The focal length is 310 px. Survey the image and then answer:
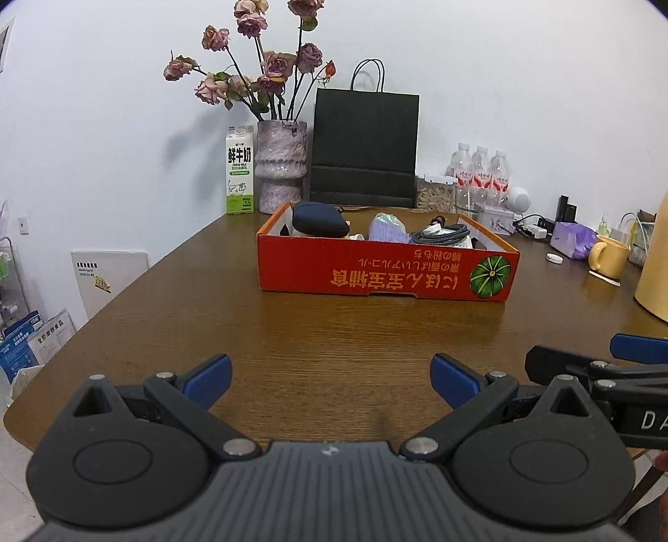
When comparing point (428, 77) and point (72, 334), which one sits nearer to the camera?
point (428, 77)

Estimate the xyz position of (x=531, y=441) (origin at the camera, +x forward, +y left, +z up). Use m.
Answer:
(0.053, -0.045, -0.037)

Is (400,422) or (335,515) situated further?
(400,422)

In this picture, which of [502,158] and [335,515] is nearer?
[335,515]

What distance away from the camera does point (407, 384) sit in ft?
0.802

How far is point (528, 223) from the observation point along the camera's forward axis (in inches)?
33.59

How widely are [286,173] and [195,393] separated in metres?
0.705

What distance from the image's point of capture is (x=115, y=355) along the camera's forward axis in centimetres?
24.8

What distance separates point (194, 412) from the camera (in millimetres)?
71

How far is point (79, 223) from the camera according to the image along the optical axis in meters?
0.922

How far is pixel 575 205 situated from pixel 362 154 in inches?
31.51

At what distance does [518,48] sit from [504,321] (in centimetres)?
91.6

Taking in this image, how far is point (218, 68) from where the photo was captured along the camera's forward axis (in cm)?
72.5

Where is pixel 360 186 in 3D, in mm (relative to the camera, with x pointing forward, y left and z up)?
(754, -71, 231)

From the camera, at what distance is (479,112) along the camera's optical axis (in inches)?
29.63

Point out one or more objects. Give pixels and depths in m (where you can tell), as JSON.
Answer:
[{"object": "dark blue pouch", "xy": [320, 220], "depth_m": 0.390}, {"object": "red cardboard box", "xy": [384, 271], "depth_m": 0.367}, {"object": "brown wooden table", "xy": [292, 354], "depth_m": 0.277}, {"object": "milk carton", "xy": [240, 171], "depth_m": 0.760}, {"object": "coiled grey braided cable", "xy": [443, 239]}, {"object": "black paper bag", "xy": [365, 146], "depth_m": 0.717}]

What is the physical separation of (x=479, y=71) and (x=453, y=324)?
82.0 centimetres

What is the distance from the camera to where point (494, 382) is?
89mm
